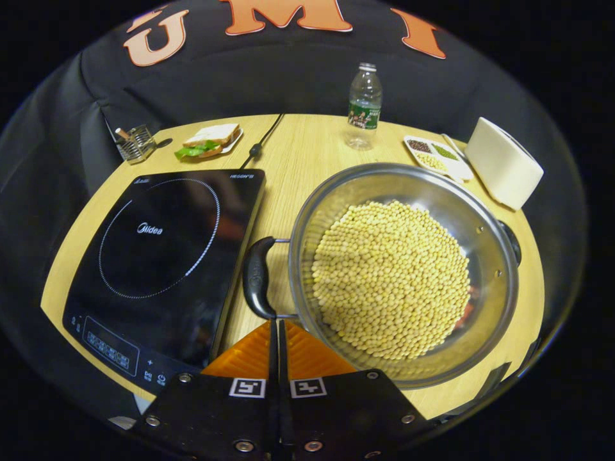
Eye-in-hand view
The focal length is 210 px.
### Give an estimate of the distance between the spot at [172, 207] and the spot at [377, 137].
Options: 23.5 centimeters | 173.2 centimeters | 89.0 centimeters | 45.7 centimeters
45.7 centimeters

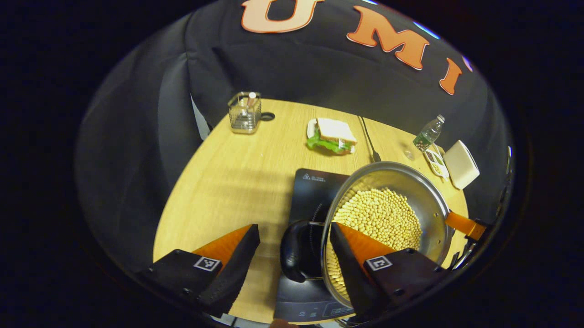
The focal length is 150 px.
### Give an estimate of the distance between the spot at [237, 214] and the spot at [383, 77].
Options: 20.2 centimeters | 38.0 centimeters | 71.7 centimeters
71.7 centimeters

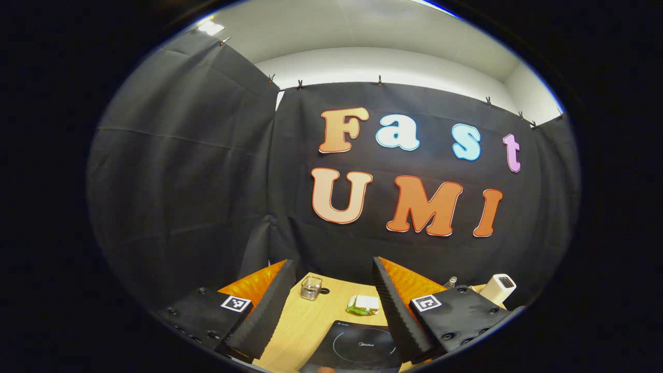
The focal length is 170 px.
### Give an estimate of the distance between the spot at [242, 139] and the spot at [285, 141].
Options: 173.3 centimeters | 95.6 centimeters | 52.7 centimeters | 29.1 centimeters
29.1 centimeters

